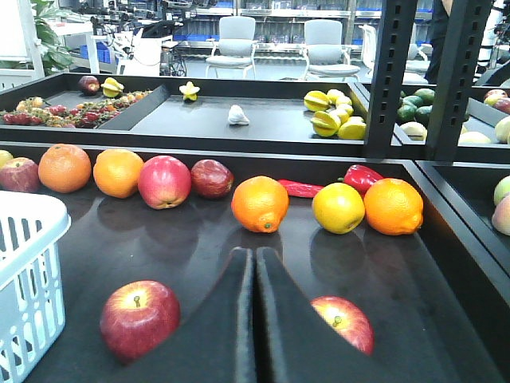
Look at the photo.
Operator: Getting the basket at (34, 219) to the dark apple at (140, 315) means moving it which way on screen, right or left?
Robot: right
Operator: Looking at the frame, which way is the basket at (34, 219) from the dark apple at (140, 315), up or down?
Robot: up
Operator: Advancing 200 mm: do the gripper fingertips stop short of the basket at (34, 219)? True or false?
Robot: True
